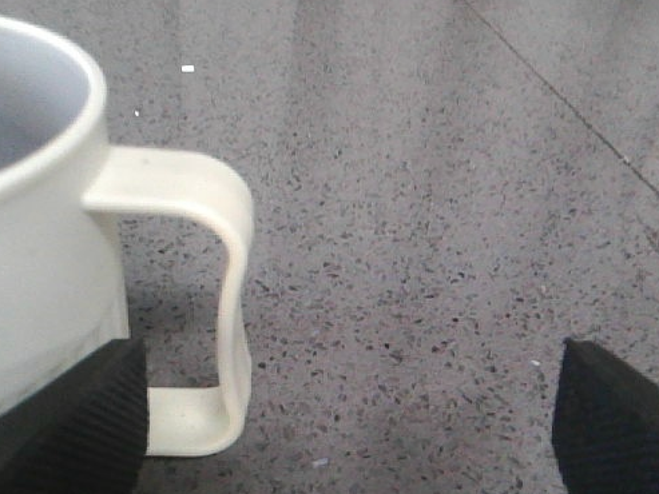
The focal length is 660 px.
Camera-wise, the spot at pixel (270, 347) or the spot at pixel (409, 228), which is closer?
=> spot at pixel (270, 347)
Checking: how far is the spot at pixel (293, 319) from the cup at pixel (10, 231) (inches)?
=> 4.7
Measure how much further back the spot at pixel (420, 419) is relative to the spot at pixel (193, 156). Measure in inches.
=> 2.3
